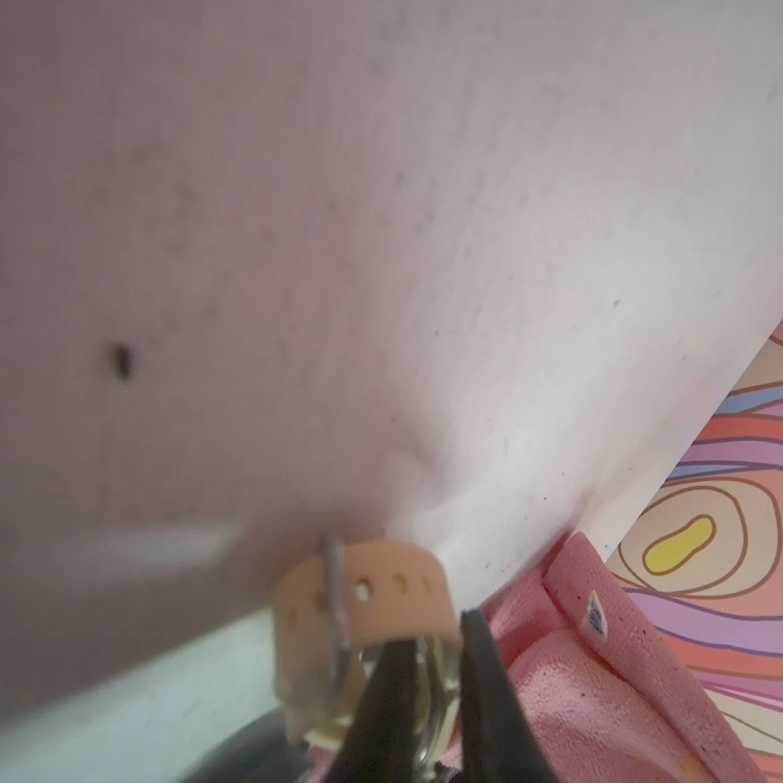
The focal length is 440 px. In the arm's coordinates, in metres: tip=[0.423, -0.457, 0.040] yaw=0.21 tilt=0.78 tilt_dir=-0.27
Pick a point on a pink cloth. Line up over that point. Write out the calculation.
Pink cloth: pixel (626, 719)
Going straight down, the gripper lands at: (384, 565)
Offset right in the image ≈ 0.069 m
Offset up in the image ≈ -0.141 m
Image right, in the arm's axes = (cos(yaw), sin(yaw)) = (cos(0.21), sin(0.21)) = (0.978, 0.208)
Image up, in the arm's axes = (-sin(yaw), cos(yaw)) = (-0.208, 0.978)
Move = offset right × image right + offset up × image up = 0.069 × (0.978, 0.208) + (-0.141) × (-0.208, 0.978) = (0.097, -0.124) m
Goal = tip + move = (0.423, -0.457) + (0.097, -0.124) = (0.520, -0.581) m
Length of the move = √(0.097² + (-0.124)²) = 0.157 m
Lined up before moving (within 0.02 m)? 0.157 ≥ 0.02, so no
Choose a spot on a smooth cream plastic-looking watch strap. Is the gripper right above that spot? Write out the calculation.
Smooth cream plastic-looking watch strap: pixel (400, 605)
Going straight down, the gripper lands at: (384, 565)
Offset right in the image ≈ -0.007 m, ignoring height (the point only appears right of the landing spot because of the viewpoint)
Offset up in the image ≈ 0.027 m, ignoring height (the point only appears below the landing spot because of the viewpoint)
Image right, in the arm's axes = (cos(yaw), sin(yaw)) = (cos(0.21), sin(0.21)) = (0.978, 0.208)
Image up, in the arm's axes = (-sin(yaw), cos(yaw)) = (-0.208, 0.978)
Move = offset right × image right + offset up × image up = -0.007 × (0.978, 0.208) + 0.027 × (-0.208, 0.978) = (-0.012, 0.025) m
Goal = tip + move = (0.423, -0.457) + (-0.012, 0.025) = (0.411, -0.432) m
Length of the move = √((-0.012)² + 0.025²) = 0.028 m
Lined up (within 0.02 m)? 0.028 ≥ 0.02, so no
